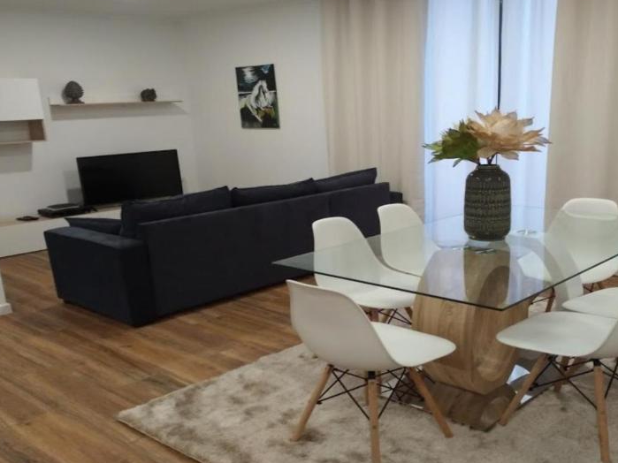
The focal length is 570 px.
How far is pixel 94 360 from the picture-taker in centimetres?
339

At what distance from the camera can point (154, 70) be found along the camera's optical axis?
7.30m

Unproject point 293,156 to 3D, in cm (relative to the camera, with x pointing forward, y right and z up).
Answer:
(651, -17, 85)

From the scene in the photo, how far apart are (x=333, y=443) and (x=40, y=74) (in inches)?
224

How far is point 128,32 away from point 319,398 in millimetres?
5980

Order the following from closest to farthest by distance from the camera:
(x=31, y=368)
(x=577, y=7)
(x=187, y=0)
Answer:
(x=31, y=368), (x=577, y=7), (x=187, y=0)

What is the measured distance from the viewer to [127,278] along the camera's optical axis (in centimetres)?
371

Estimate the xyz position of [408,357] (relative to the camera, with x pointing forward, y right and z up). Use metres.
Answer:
(2.12, 0.37, -0.47)

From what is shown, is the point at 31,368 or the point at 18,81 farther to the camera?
the point at 18,81

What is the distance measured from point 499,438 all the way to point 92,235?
2.98 m

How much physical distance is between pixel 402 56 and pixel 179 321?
3.09 m

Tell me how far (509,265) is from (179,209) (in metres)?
2.31

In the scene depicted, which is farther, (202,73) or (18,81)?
(202,73)

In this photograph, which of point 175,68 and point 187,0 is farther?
point 175,68

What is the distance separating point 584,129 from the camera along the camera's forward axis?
164 inches

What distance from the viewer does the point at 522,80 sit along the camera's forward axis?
4.58m

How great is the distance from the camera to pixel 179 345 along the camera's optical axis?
352 cm

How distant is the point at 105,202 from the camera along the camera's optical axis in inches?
266

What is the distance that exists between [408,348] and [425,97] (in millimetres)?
3488

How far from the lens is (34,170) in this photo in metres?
6.48

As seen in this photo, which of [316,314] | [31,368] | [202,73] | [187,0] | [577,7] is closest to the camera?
[316,314]

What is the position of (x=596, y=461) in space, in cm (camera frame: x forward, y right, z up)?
(210, 108, -87)

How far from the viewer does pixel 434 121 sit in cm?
517
